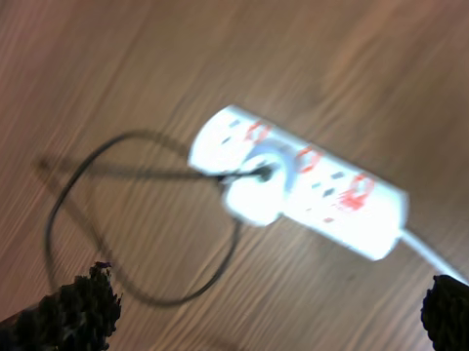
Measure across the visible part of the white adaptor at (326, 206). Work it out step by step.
Actual span ≈ 28.1 cm
Edge pixels: (195, 140), (460, 274)
Apparent span = √((460 - 195)² + (274 - 140)²) = 297 px
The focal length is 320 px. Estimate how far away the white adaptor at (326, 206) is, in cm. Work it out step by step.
Depth = focal length · actual span / apparent span = 320 · 28.1 / 297 = 30.3 cm
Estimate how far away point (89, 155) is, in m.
0.360
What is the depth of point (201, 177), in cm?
33.6
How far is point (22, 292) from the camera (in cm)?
38.5
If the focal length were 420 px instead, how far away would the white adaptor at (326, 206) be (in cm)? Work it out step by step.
Depth = focal length · actual span / apparent span = 420 · 28.1 / 297 = 39.7 cm
